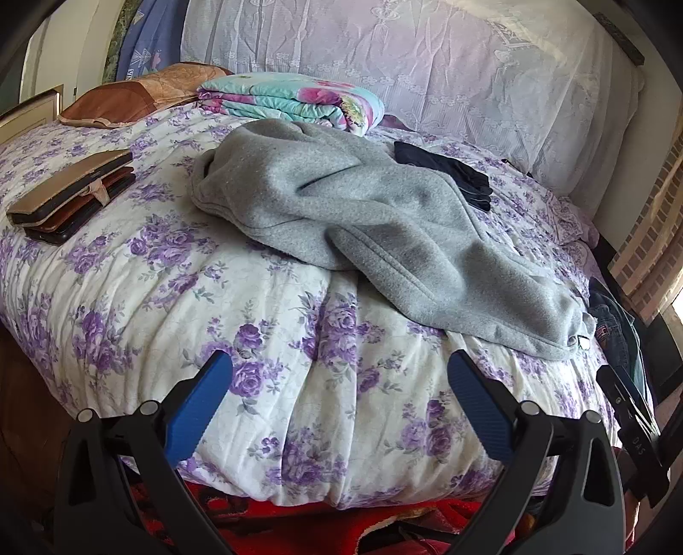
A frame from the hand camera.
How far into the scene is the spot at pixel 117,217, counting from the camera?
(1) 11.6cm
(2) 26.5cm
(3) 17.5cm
(3)
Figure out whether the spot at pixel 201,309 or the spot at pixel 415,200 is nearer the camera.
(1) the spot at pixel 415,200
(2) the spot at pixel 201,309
(2)
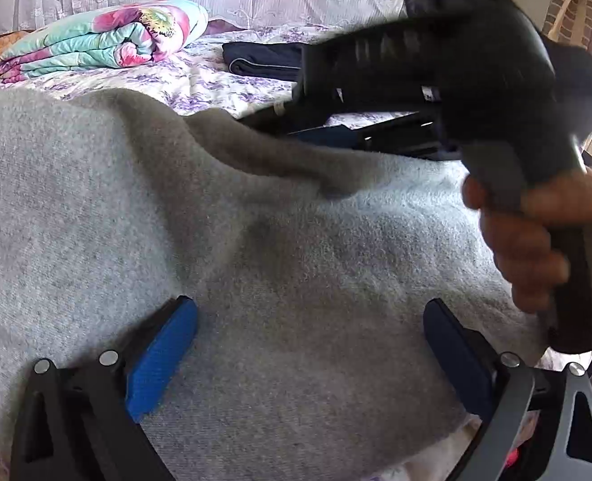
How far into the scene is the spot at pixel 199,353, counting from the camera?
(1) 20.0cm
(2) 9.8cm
(2)
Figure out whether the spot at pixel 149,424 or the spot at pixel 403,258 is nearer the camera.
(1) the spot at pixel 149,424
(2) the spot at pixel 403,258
(1)
